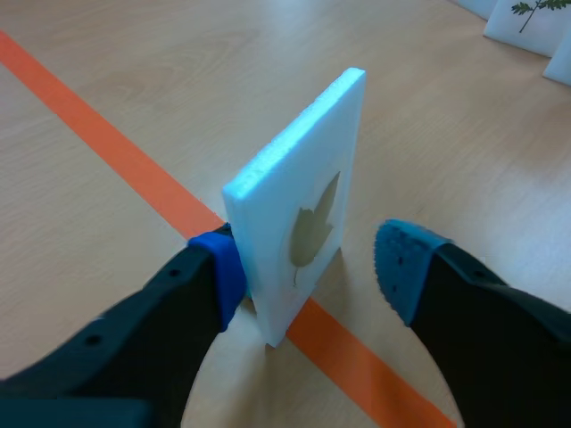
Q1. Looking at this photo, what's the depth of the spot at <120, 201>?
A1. 18.2cm

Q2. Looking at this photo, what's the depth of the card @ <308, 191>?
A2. 11.5cm

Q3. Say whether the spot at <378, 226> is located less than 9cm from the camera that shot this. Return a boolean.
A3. false

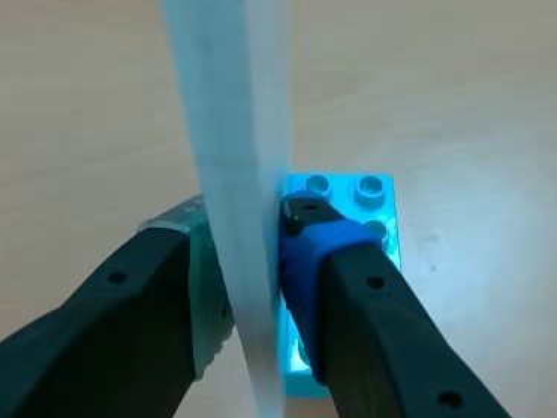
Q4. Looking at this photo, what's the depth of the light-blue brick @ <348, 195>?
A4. 17.6cm

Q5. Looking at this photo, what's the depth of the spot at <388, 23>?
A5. 28.0cm

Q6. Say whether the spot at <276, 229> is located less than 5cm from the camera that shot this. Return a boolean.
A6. false

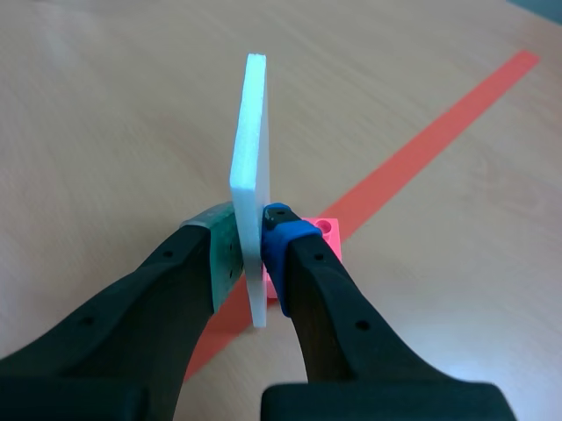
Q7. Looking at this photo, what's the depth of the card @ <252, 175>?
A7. 8.0cm

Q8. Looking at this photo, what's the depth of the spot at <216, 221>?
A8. 10.8cm

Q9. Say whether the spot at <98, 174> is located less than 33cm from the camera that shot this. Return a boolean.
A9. true

